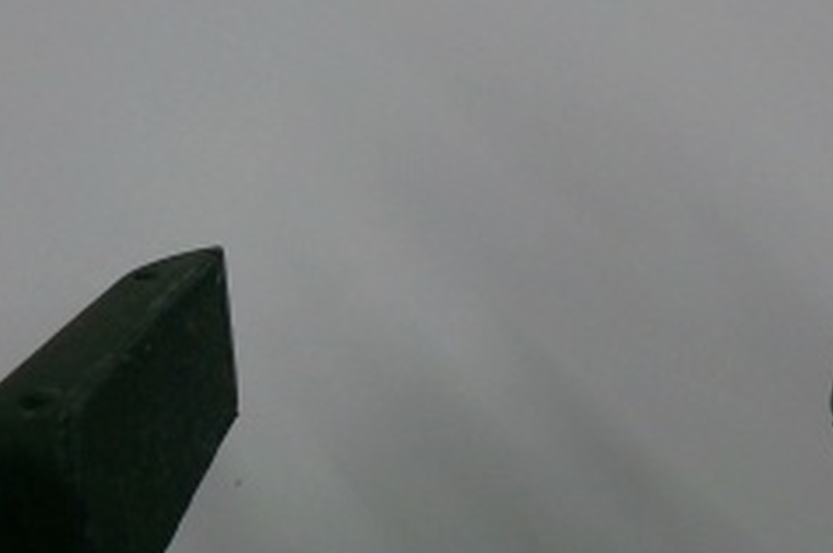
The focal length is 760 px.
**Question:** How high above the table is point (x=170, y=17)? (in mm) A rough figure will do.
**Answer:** ~0 mm

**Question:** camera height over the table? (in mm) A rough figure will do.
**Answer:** ~130 mm

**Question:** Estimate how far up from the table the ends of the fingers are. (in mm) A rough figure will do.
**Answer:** ~33 mm

